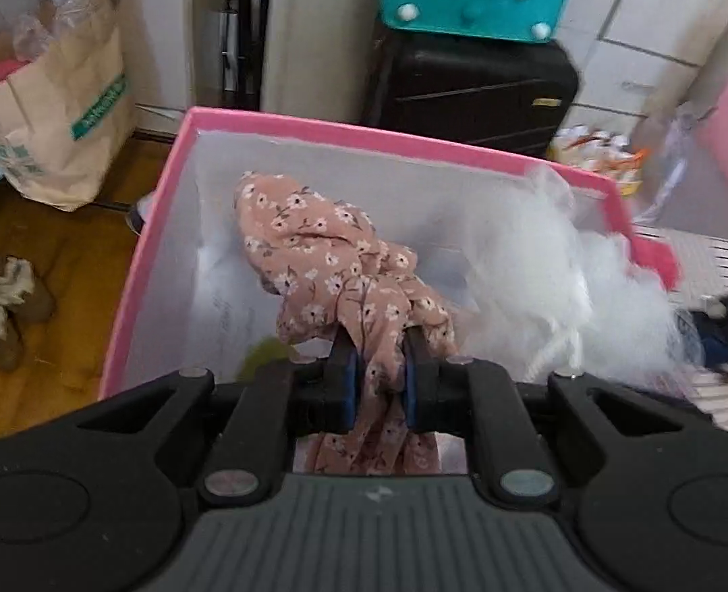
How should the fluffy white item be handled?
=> Grip it gently and avoid snagging it.
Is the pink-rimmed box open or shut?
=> Open.
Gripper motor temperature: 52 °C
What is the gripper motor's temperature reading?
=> 52 °C
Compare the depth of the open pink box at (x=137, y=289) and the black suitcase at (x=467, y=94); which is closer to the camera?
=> open pink box
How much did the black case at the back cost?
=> The photo can't show that.
